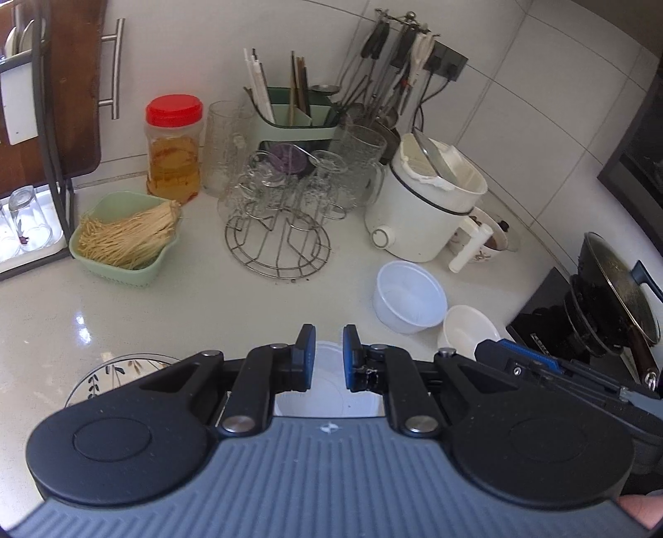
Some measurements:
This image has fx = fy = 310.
- What's the camera depth reading for the surface at (117, 49) (millimetres)?
= 275
- Is the surface at (347, 128) less than 300 mm out from the lens? Answer yes or no.
= No
- The surface at (214, 372) is how far from the camera (millimetres)?
= 85
